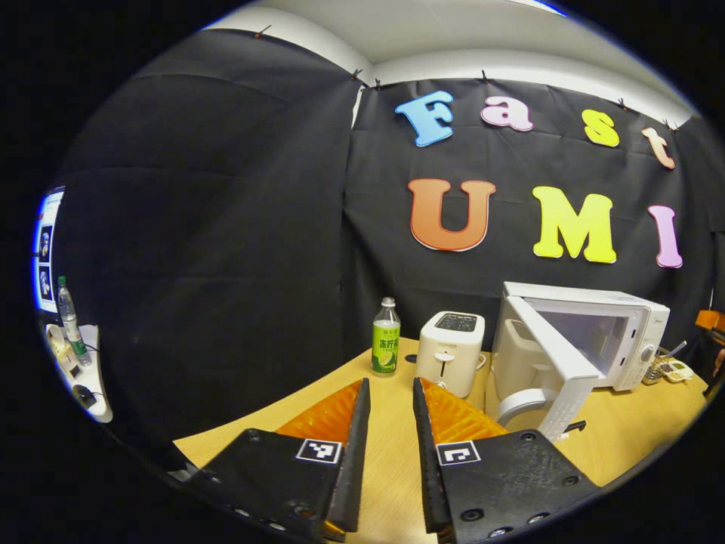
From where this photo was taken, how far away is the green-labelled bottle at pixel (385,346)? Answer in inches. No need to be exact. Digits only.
19
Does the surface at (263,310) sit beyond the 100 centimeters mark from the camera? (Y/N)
N
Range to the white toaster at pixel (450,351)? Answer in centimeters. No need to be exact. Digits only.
38
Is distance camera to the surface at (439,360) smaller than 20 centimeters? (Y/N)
N
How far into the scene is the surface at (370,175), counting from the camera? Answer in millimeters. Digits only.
862
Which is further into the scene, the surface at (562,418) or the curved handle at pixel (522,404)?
curved handle at pixel (522,404)
